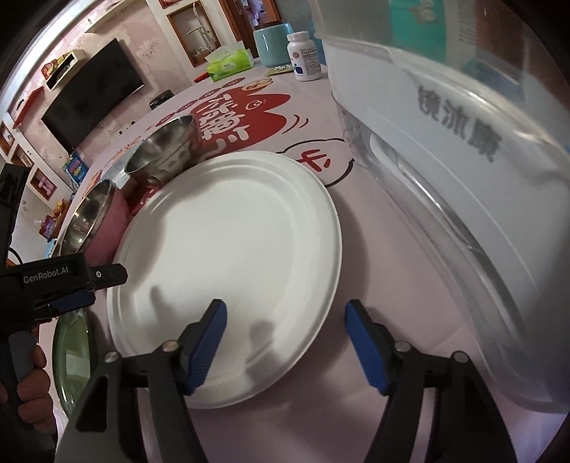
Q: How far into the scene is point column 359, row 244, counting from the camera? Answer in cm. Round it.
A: 14 centimeters
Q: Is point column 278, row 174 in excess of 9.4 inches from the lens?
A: No
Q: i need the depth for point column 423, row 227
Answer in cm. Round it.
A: 11 centimeters
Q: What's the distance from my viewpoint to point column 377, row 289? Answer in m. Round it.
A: 0.13 meters
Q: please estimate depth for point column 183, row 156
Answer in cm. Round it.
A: 21 centimeters
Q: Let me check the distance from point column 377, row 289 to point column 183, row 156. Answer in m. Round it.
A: 0.23 meters
